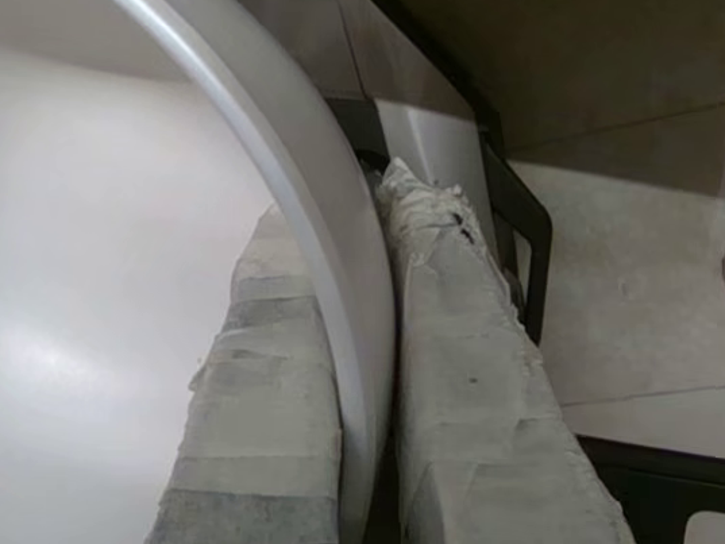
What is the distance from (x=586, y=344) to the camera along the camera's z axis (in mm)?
1091

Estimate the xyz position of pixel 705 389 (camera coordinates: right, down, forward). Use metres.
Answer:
(0.405, 0.139, 1.075)

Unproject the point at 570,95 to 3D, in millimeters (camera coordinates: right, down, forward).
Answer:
(232, -199, 1001)

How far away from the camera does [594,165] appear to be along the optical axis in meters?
1.020

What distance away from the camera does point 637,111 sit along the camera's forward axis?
991 mm

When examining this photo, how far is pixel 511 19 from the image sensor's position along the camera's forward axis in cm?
98.9

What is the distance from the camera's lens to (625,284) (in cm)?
105.5

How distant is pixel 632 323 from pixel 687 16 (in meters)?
0.353

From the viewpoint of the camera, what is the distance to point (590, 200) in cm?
103.4

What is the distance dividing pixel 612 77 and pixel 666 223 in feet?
0.584

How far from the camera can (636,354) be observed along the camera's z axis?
108.0 cm

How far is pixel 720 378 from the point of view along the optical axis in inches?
42.01

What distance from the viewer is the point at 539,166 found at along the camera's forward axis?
103.1 cm

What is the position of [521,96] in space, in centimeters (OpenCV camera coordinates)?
(18.0, -20.1, 101.3)
